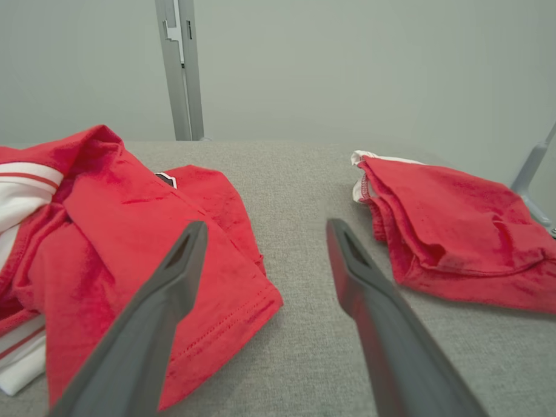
The folded garment @ (461, 230) or the spot at (339, 122): which one is farther away from the camera?

The spot at (339, 122).

Is the spot at (547, 34) at a shallower depth than the spot at (206, 291)?

No.

distance from camera to the spot at (76, 293)? I need it in inches.

5.7 inches.

The spot at (82, 317) or the spot at (246, 227), which one's closer?

The spot at (82, 317).

Kindly provide the distance between the folded garment @ (461, 230) and the spot at (206, 291). I need it in inches.

7.6 inches.

What's the depth to the spot at (465, 277)? I need it in inches.

8.8 inches.

